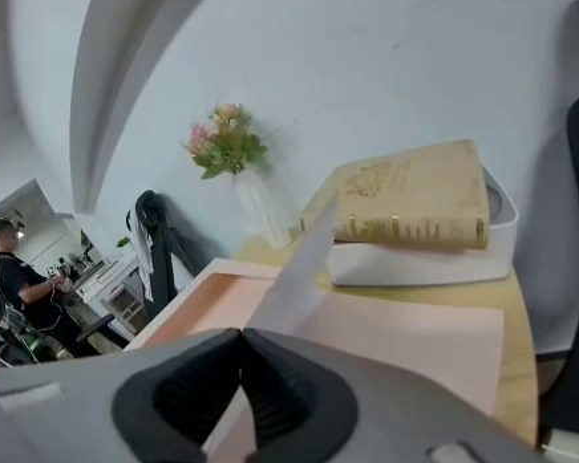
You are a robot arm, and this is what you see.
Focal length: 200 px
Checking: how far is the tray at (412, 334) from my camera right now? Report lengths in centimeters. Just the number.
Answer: 22
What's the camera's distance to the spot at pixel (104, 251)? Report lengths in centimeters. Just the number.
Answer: 194
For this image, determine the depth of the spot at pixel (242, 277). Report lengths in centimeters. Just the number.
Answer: 46
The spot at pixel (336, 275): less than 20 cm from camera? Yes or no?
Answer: no
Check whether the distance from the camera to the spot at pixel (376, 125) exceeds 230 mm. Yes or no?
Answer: yes
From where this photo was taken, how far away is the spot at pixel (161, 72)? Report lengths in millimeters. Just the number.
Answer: 397
